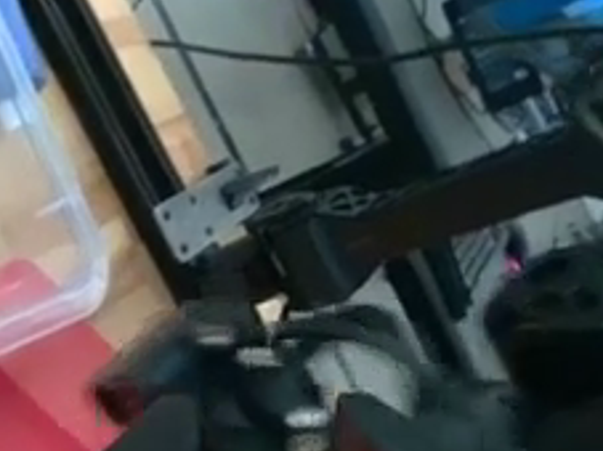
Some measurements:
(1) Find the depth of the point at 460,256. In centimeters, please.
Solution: 115.1 centimeters.
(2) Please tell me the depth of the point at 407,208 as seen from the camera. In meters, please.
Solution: 0.605 meters.
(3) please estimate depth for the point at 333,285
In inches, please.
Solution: 25.5 inches.
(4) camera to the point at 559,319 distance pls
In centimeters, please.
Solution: 29.1 centimeters.
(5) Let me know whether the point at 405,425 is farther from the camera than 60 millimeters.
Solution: Yes.
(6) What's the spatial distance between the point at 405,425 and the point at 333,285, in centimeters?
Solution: 55.3 centimeters.
